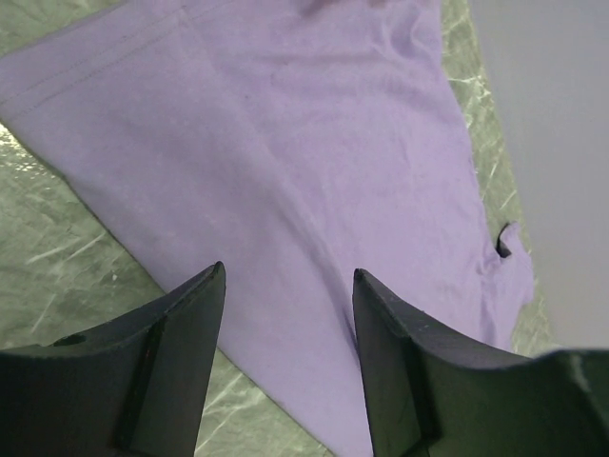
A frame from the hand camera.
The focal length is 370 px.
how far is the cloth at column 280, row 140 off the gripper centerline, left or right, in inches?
0.5 in to the left
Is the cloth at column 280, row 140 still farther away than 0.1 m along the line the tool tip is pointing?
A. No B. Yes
B
